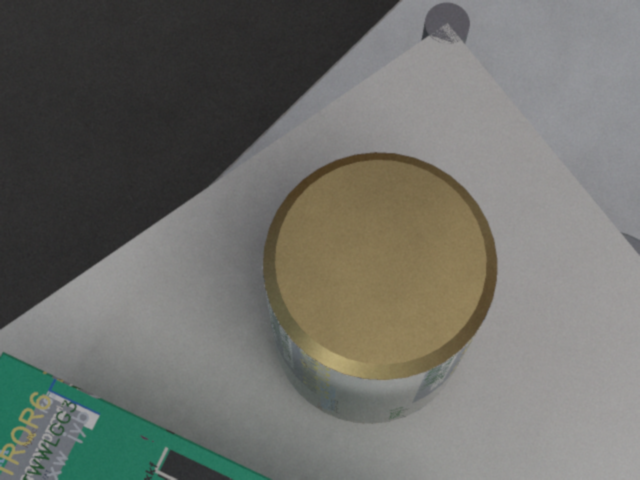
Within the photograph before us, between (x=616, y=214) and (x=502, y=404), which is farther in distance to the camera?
(x=616, y=214)

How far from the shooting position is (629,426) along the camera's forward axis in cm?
50.4

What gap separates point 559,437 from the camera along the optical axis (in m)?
0.503

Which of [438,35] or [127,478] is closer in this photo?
[127,478]

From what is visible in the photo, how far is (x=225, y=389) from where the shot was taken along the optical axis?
508 millimetres

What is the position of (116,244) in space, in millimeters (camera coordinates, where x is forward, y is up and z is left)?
(1703, -6, 265)

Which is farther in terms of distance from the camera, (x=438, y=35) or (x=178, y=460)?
(x=438, y=35)

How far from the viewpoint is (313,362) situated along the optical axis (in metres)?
0.410

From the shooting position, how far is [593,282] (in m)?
0.519

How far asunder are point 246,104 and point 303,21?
0.470ft

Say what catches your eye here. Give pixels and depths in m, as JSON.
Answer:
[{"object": "can", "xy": [376, 284], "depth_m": 0.406}]

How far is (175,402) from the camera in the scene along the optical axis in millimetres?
506

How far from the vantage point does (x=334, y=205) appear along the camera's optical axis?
0.413 metres

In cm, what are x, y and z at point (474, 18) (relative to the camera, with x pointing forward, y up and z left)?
(97.8, 16.6, -11.6)

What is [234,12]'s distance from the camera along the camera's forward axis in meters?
1.791

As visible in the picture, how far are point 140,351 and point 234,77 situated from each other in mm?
1282

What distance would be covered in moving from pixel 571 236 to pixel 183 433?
17.2 cm
